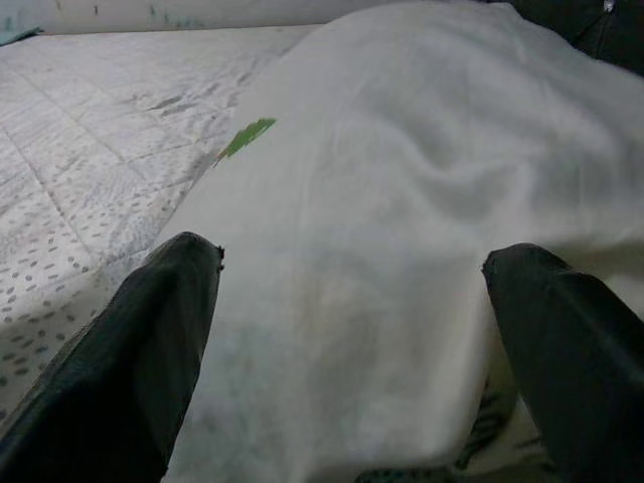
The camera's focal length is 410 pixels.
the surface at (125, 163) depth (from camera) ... 555 mm
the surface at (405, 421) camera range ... 155 mm
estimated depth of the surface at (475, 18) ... 311 mm
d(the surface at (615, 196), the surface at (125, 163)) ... 560 mm
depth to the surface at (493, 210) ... 143 mm
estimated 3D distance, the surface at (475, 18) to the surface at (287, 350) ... 287 mm
